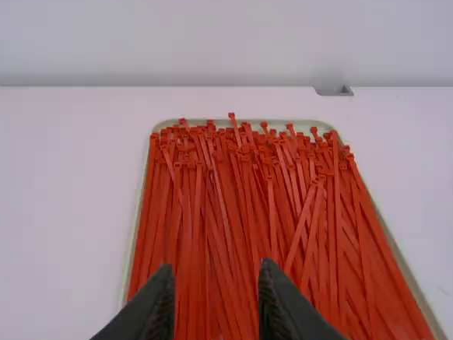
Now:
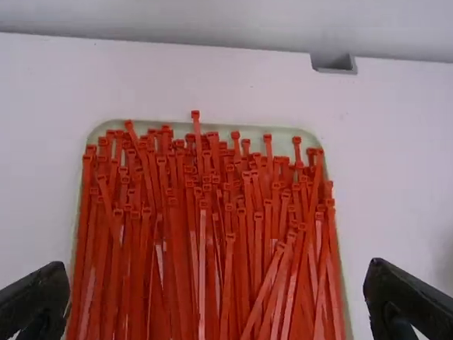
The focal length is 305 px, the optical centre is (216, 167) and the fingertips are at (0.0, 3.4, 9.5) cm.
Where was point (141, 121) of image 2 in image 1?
[191, 120]
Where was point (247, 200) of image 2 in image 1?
[280, 156]
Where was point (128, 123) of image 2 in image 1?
[182, 120]
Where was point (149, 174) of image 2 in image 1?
[200, 145]
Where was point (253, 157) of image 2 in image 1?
[280, 136]
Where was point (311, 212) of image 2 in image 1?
[335, 165]
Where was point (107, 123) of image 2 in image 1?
[166, 122]
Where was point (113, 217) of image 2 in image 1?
[173, 168]
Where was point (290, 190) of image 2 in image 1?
[314, 153]
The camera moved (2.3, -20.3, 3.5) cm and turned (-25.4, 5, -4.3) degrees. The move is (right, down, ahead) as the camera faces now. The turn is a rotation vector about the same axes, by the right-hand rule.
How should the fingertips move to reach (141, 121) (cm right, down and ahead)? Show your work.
Match in image 1: (191, 120)
Lens distortion: small
Corrected for the turn = (191, 120) rotated by (25.4, -5, 4.3) degrees = (166, -45)
Shift in y = -45 − 121 = -166 px
Pixels from centre = -45 − 167 = -212 px
Depth = (focal length × move down − pixels from centre × move ahead) ÷ shift = (305 × (-20.3) − (-212) × 3.5) ÷ (-166) = (-6191.5 − (-742)) ÷ (-166) = -5449.5 ÷ (-166) = 32.8 cm
Right of the camera = (x − centre x) × depth ÷ focal length = (141 − 216) × 32.8 ÷ 305 = -8.1 cm
Down from the camera = (y − centre y) × depth ÷ focal length = (121 − 167) × 32.8 ÷ 305 = -4.9 cm
From the fingertips = (right, down, depth) − fingertips = (-8.1, -4.9, 32.8) − (0.0, 3.4, 9.5) = (-8.1, -8.3, 23.3) cm
Between the fingers? no
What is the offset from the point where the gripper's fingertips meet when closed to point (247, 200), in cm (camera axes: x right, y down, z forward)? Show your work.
Match in image 1: (280, 156)
Lens distortion: small
Corrected for the turn = (280, 156) rotated by (25.4, -5, 4.3) degrees = (264, 15)
Shift in y = 15 − 200 = -185 px
Pixels from centre = 15 − 167 = -152 px
Depth = (focal length × move down − pixels from centre × move ahead) ÷ shift = (305 × (-20.3) − (-152) × 3.5) ÷ (-185) = (-6191.5 − (-532)) ÷ (-185) = -5659.5 ÷ (-185) = 30.6 cm
Right of the camera = (x − centre x) × depth ÷ focal length = (247 − 216) × 30.6 ÷ 305 = 3.1 cm
Down from the camera = (y − centre y) × depth ÷ focal length = (200 − 167) × 30.6 ÷ 305 = 3.3 cm
From the fingertips = (right, down, depth) − fingertips = (3.1, 3.3, 30.6) − (0.0, 3.4, 9.5) = (3.1, -0.1, 21.1) cm
Between the fingers? no
